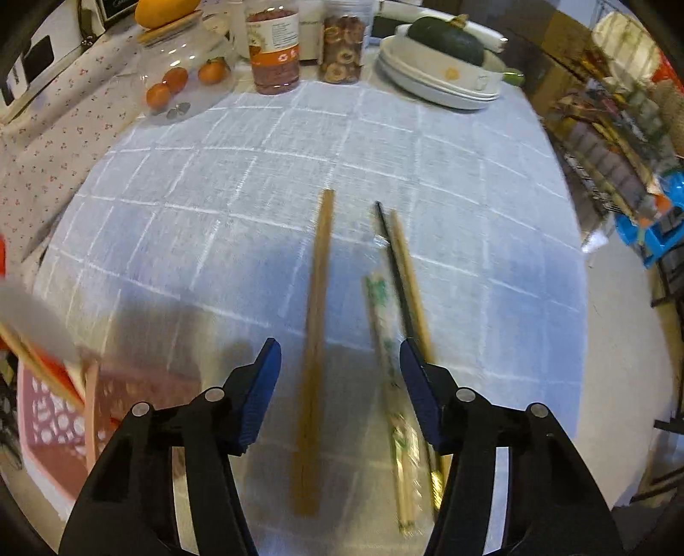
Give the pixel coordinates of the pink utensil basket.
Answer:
[56,410]

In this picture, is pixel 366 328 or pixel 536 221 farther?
pixel 536 221

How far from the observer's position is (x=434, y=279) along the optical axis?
18.0 centimetres

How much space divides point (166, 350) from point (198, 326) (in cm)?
3.2

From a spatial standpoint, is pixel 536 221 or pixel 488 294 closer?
pixel 488 294

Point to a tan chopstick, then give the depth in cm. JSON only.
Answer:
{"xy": [404, 273], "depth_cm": 17.9}

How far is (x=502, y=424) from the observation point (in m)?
0.057

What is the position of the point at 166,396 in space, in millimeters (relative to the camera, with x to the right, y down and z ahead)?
(-119, 79, 136)

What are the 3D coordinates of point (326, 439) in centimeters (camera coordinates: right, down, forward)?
(-0.9, 9.7, 13.9)

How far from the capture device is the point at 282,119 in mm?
227

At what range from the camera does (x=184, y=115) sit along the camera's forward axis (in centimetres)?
23.0

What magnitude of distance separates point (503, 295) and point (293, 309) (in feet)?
0.523

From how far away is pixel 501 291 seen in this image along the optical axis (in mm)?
180

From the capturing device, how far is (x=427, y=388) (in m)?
0.076

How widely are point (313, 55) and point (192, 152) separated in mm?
213

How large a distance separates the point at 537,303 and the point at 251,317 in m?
0.226

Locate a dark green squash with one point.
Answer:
(444, 41)

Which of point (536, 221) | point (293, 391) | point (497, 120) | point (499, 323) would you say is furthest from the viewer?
point (497, 120)

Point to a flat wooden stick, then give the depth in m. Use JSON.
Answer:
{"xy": [315, 324], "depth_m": 0.163}

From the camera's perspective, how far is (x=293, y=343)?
0.519 feet

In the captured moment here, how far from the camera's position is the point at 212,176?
7.79 inches
